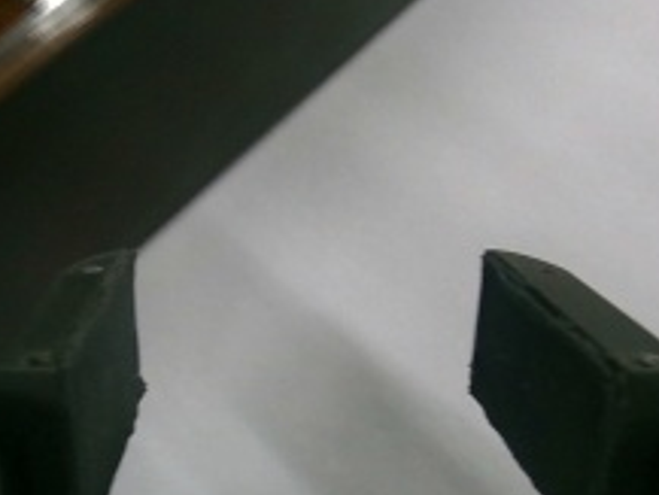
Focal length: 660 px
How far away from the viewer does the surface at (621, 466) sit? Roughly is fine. 71 mm
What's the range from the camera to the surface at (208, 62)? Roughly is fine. 121 mm
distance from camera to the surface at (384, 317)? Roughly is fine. 141 mm
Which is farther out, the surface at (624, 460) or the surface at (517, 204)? the surface at (517, 204)
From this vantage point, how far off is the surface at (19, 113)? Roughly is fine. 91 mm
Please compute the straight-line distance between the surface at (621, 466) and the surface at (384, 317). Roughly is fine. 73 mm
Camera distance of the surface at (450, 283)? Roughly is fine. 144 mm
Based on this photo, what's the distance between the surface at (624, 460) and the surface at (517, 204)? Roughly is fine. 89 mm
